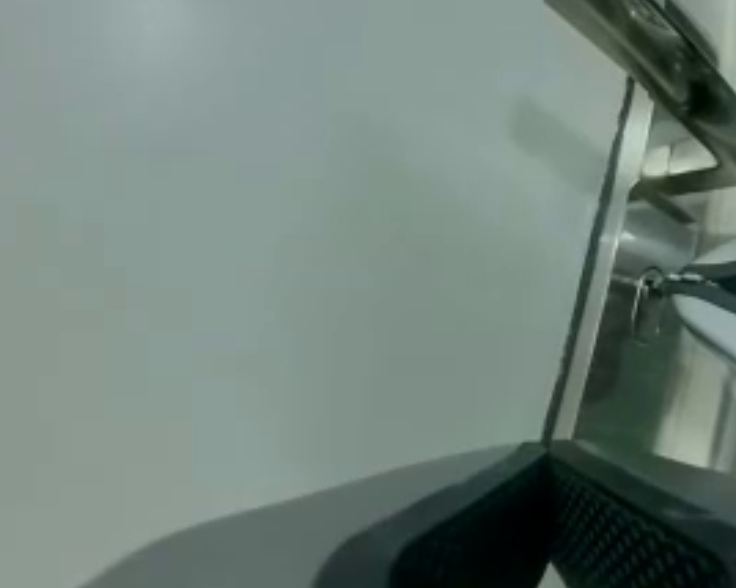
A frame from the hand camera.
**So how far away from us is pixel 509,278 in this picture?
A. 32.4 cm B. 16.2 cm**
B

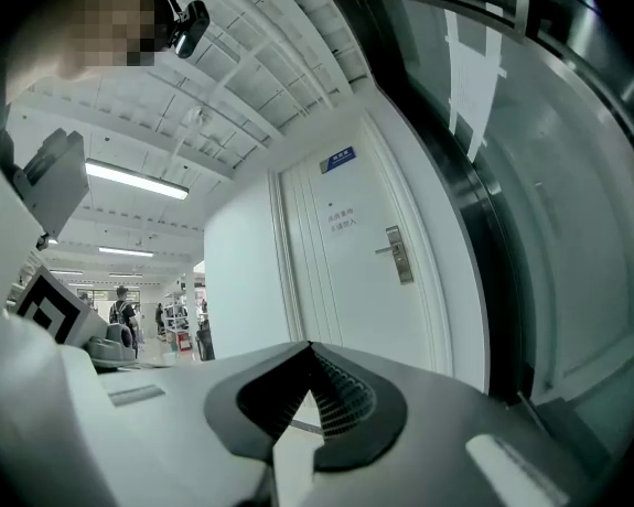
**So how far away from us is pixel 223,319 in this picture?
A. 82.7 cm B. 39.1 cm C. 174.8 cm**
C

